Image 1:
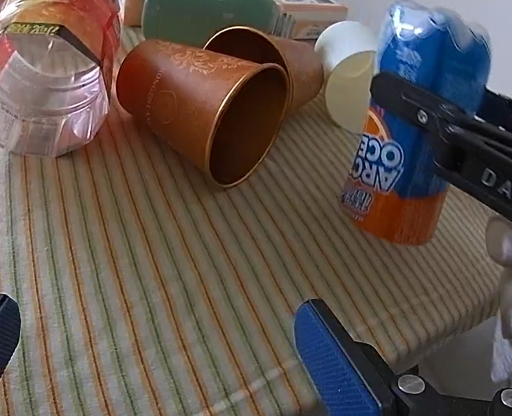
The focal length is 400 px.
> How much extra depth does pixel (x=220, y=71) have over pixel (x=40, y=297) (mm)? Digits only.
50
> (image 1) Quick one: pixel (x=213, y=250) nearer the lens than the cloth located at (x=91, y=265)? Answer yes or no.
no
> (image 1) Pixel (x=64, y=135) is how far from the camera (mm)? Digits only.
207
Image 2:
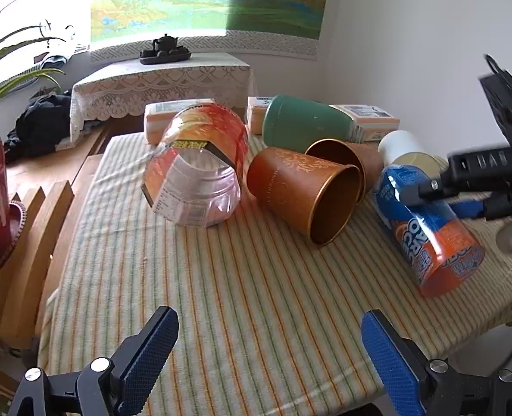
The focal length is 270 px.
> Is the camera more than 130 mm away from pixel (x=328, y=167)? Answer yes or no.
yes
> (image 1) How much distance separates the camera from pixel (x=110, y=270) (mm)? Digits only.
181
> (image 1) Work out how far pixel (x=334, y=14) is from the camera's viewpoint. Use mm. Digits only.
488
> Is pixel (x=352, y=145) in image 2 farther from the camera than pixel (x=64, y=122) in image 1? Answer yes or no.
yes
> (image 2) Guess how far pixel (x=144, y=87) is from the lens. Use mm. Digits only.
981
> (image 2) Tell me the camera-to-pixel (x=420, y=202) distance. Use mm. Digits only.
188
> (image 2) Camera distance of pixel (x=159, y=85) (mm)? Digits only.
996
